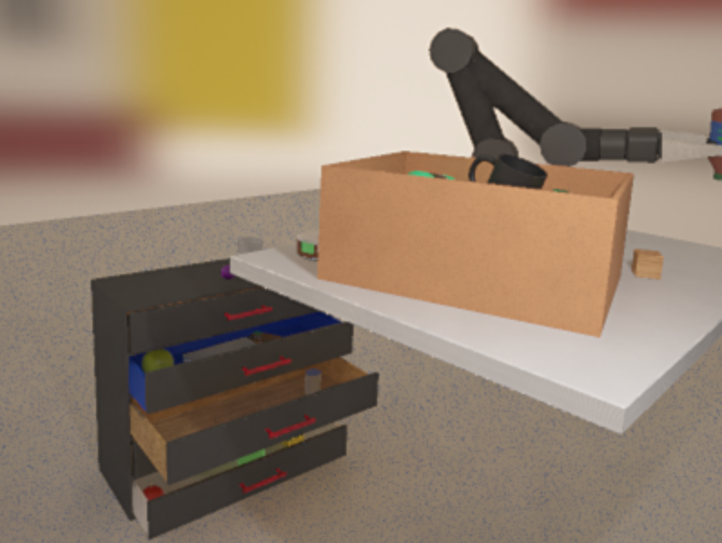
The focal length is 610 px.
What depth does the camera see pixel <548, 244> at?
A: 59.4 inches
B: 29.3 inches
B
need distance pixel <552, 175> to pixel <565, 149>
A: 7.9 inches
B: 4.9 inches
A
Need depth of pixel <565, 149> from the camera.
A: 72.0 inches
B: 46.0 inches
B
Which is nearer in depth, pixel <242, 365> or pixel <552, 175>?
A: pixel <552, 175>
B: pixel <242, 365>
A
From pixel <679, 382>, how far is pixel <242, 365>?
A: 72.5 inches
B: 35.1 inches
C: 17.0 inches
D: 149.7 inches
A
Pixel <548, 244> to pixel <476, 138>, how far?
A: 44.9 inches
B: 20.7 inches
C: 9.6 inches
B
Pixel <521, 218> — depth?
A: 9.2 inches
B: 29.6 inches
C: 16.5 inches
B
